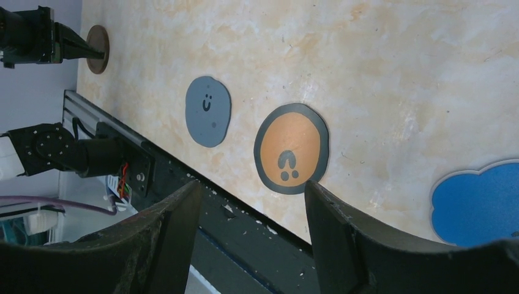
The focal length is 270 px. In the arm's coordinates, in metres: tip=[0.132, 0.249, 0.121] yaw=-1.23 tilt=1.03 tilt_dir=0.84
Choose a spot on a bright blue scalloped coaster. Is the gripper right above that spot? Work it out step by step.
Bright blue scalloped coaster: at (474, 217)
Going straight down, the gripper lands at: (331, 170)
Gap right in the picture ≈ 0.101 m
Gap up in the picture ≈ -0.024 m
Picture right, in the arm's axes = (cos(yaw), sin(yaw)) = (cos(-1.23), sin(-1.23)) = (0.334, -0.942)
Picture up, in the arm's axes = (-sin(yaw), cos(yaw)) = (0.942, 0.334)
Move = gap right × picture right + gap up × picture up = 0.101 × (0.334, -0.942) + (-0.024) × (0.942, 0.334) = (0.011, -0.103) m
Target = tip + move = (0.132, 0.249) + (0.011, -0.103) = (0.143, 0.146) m
Length of the move = √(0.011² + (-0.103)²) = 0.104 m
Lined up (within 0.02 m)? 0.104 ≥ 0.02, so no
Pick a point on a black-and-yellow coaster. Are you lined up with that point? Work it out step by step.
Black-and-yellow coaster: at (291, 144)
Going straight down, the gripper lands at: (331, 170)
Gap right in the picture ≈ -0.040 m
Gap up in the picture ≈ 0.024 m
Picture right, in the arm's axes = (cos(yaw), sin(yaw)) = (cos(-1.23), sin(-1.23)) = (0.334, -0.942)
Picture up, in the arm's axes = (-sin(yaw), cos(yaw)) = (0.942, 0.334)
Move = gap right × picture right + gap up × picture up = -0.040 × (0.334, -0.942) + 0.024 × (0.942, 0.334) = (0.009, 0.046) m
Target = tip + move = (0.132, 0.249) + (0.009, 0.046) = (0.141, 0.295) m
Length of the move = √(0.009² + 0.046²) = 0.047 m
Lined up (within 0.02 m)? 0.047 ≥ 0.02, so no
